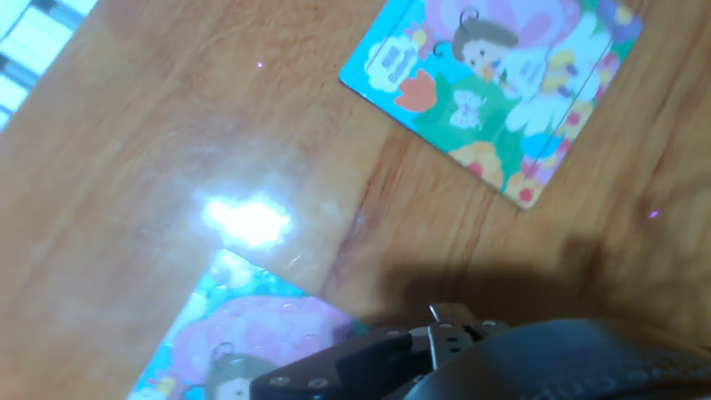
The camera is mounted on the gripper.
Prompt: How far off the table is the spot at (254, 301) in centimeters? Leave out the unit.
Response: 0.0

